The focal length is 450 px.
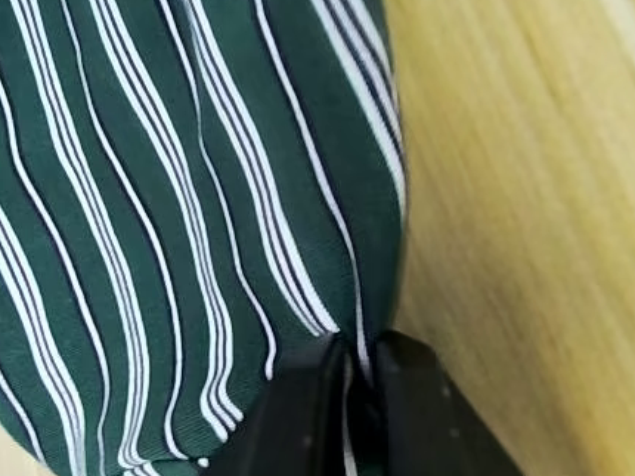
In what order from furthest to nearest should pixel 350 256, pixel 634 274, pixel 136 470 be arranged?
pixel 136 470, pixel 350 256, pixel 634 274

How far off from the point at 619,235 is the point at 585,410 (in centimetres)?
3.2

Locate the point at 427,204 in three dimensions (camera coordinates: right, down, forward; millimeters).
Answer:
(24, -7, 96)

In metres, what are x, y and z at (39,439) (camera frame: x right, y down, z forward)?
(-0.104, 0.076, 0.168)

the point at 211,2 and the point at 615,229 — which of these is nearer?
the point at 615,229

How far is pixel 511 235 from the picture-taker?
85 mm

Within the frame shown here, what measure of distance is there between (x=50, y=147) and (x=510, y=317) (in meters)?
0.174

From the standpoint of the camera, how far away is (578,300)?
7.8cm

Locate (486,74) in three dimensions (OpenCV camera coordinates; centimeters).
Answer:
(3.3, -3.2, 9.0)

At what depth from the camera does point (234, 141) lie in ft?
0.400

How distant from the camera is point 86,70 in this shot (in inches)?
6.45

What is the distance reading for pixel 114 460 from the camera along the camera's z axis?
0.152 metres

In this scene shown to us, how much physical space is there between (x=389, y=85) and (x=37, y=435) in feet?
0.573

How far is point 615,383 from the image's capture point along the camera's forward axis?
0.074 m

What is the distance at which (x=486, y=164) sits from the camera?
8.9 cm

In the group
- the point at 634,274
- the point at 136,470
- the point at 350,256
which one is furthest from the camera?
the point at 136,470

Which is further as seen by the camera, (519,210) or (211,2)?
(211,2)

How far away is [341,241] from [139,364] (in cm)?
9.9

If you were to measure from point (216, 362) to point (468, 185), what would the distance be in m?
0.080

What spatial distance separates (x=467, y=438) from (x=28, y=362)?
0.180m

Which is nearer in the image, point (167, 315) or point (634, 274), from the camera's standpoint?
point (634, 274)

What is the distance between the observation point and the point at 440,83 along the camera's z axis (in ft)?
0.313

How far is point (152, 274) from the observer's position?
165 millimetres
